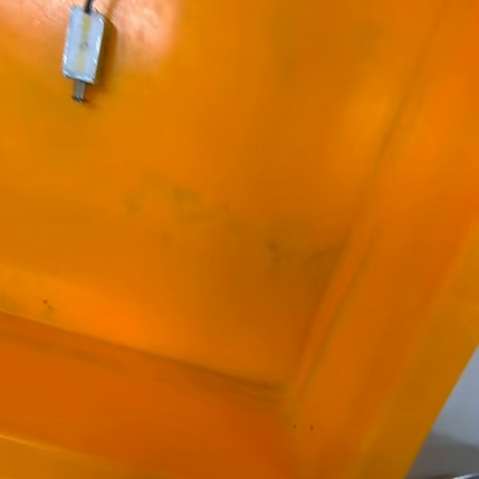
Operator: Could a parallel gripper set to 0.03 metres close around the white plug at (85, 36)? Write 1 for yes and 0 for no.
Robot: 1
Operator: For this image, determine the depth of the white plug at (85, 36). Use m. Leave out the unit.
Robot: 0.140
